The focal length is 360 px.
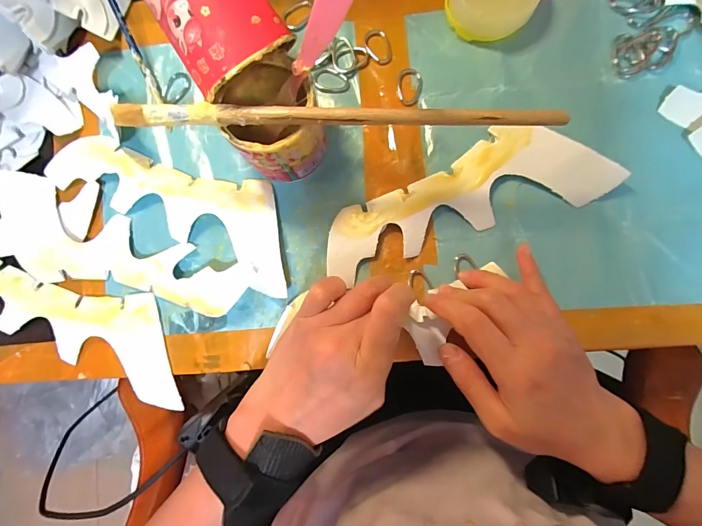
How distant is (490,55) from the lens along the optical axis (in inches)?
11.16

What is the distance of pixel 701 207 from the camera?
10.55 inches

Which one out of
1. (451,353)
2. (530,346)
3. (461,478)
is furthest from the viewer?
(461,478)

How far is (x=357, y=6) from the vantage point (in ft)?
0.940

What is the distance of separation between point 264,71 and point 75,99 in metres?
0.175

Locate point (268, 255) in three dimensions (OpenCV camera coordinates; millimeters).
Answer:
(-62, -6, 269)

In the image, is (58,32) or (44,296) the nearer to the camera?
(58,32)

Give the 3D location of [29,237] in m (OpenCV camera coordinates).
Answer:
(-0.259, -0.021, 0.288)

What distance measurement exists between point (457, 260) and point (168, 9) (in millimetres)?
238

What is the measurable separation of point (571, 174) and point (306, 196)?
0.202 metres

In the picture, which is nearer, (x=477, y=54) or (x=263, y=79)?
(x=263, y=79)

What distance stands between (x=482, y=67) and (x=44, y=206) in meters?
0.369

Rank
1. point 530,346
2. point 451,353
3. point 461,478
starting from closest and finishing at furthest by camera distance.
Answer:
point 530,346 → point 451,353 → point 461,478

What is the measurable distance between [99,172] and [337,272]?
0.212m

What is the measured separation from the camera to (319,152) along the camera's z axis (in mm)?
268

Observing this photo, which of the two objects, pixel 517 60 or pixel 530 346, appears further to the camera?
pixel 517 60

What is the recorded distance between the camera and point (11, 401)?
35.07 inches

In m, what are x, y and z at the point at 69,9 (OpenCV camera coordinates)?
(-0.204, -0.183, 0.258)

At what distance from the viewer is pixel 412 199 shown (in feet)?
0.902

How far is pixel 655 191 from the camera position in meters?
0.269

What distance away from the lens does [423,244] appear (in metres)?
0.280

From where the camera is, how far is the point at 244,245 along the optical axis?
273 mm

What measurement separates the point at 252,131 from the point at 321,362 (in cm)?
18.3
